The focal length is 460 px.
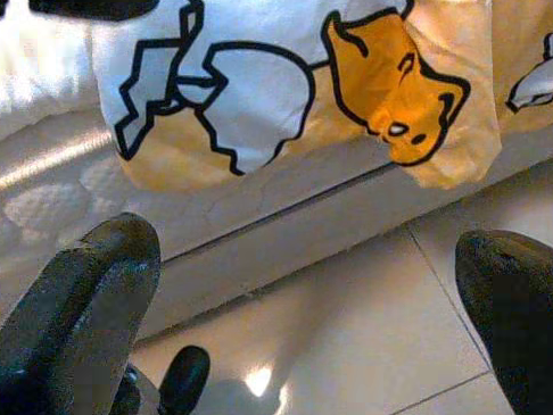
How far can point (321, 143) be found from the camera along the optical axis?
39.0 cm

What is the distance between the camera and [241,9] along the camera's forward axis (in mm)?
286

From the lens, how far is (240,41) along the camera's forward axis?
0.30 m

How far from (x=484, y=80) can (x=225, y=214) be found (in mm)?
272

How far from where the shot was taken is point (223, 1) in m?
0.28

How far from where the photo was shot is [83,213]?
387 millimetres

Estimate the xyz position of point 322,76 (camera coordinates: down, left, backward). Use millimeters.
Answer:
(-97, -33, -337)

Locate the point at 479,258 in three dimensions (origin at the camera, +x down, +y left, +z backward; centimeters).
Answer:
(1.0, -4.1, -9.3)

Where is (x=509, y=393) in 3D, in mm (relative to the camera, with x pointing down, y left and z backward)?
(34, -43, -86)

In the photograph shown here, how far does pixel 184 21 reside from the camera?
0.28m

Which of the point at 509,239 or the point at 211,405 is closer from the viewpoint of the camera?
the point at 509,239

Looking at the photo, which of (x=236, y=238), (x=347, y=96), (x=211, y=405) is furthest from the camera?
(x=211, y=405)

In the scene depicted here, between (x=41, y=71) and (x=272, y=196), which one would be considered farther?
(x=272, y=196)

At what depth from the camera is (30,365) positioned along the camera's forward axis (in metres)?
0.06

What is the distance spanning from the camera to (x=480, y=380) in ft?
2.24

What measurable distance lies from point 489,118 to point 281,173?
7.47 inches

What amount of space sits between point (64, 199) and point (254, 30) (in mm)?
201

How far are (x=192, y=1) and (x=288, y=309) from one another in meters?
0.56

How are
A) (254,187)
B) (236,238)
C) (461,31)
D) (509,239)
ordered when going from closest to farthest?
(509,239) < (461,31) < (254,187) < (236,238)

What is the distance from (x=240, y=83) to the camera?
0.32 metres

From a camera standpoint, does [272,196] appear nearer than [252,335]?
Yes

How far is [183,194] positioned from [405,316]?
462 millimetres

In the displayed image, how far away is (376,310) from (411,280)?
0.252 feet
